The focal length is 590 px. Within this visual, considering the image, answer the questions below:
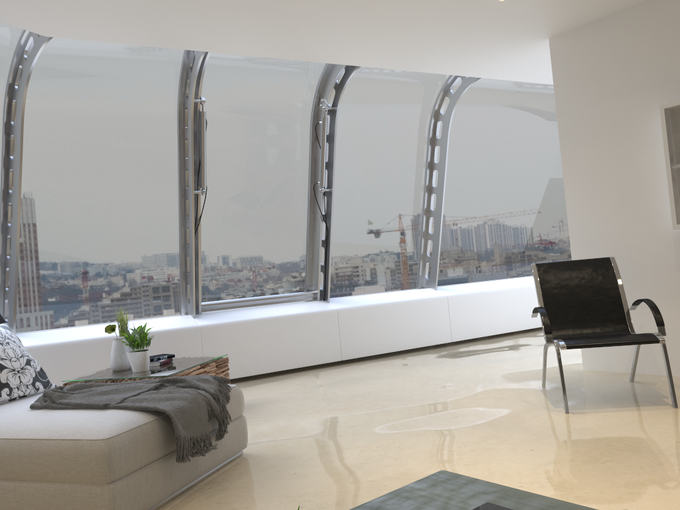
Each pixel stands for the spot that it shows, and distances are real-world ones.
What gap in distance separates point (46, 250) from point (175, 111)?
5.91 ft

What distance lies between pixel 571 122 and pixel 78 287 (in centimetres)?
482

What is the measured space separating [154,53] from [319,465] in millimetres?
4013

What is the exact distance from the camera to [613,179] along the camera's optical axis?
189 inches

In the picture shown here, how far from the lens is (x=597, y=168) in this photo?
16.1ft

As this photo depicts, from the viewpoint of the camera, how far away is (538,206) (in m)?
8.43

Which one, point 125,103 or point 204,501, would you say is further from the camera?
point 125,103

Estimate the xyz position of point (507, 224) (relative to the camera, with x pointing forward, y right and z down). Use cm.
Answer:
(822, 234, -42)

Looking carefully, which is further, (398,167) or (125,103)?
(398,167)

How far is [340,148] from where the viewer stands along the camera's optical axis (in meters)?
6.77

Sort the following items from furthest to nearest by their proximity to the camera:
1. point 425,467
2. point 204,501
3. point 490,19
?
1. point 490,19
2. point 425,467
3. point 204,501

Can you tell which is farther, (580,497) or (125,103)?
(125,103)

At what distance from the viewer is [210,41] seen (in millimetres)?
4572

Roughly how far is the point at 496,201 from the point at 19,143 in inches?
226

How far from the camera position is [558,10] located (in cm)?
458

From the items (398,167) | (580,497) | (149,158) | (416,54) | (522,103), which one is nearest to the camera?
(580,497)

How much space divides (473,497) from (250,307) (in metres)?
4.37

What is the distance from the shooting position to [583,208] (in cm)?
500

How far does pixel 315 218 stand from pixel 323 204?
211 millimetres

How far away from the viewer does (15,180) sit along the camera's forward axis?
5.12 meters

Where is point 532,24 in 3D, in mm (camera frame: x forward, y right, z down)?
(4811, 1576, -1885)

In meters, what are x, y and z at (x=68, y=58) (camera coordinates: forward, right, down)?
(5.13, -2.37, -1.71)

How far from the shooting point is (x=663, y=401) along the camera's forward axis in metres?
3.82
